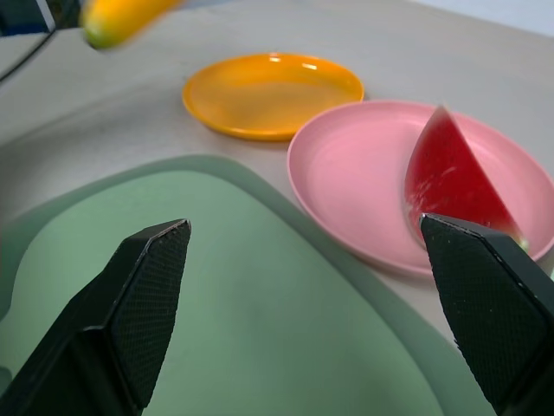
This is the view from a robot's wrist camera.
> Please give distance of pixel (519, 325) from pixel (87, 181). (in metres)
0.310
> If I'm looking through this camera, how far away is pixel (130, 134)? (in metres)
0.344
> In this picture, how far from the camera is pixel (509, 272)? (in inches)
2.6
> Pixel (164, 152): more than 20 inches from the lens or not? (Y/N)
N
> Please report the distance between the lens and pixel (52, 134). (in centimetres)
34.8
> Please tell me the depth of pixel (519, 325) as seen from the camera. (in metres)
0.063
